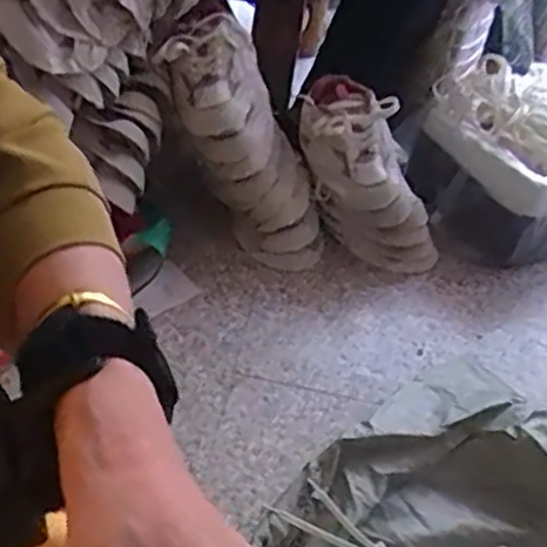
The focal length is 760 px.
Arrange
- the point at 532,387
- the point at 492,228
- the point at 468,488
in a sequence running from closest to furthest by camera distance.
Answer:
the point at 468,488 < the point at 532,387 < the point at 492,228

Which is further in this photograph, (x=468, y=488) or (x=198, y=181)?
(x=198, y=181)

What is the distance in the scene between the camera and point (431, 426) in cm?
75.7

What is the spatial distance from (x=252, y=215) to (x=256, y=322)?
0.446 ft

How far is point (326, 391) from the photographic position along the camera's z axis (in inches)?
34.35

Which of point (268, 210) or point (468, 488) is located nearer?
point (468, 488)

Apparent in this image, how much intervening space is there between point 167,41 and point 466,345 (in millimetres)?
515

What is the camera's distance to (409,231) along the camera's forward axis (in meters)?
0.97

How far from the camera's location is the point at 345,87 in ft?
3.09

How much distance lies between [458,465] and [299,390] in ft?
0.66

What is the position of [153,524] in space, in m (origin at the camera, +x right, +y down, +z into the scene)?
(-0.032, 0.068, 0.198)

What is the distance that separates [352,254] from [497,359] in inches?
9.35

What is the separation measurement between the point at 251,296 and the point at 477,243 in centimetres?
30.2

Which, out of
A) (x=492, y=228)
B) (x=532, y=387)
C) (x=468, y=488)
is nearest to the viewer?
(x=468, y=488)

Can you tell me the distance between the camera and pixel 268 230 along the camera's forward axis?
972mm

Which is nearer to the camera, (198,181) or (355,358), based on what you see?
(355,358)

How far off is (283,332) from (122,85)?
1.151 feet

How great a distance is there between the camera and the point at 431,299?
97.3 centimetres

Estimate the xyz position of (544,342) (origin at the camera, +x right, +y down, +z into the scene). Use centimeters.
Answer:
(32.7, 8.5, 92.4)

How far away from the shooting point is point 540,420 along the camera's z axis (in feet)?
2.49

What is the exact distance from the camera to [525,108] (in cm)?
93.3

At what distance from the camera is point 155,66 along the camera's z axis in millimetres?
940

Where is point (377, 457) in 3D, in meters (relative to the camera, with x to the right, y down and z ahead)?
(0.103, 0.183, 0.743)
